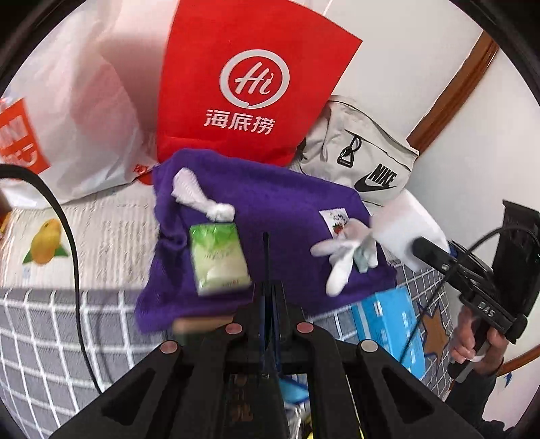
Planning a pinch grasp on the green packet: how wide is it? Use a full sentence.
Measured across, the green packet comes to 5.3 cm.

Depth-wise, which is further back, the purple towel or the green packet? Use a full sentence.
Looking at the purple towel and the green packet, the one further back is the purple towel.

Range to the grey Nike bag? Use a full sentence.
Relative to the camera, the grey Nike bag sits at a depth of 33.3 cm.

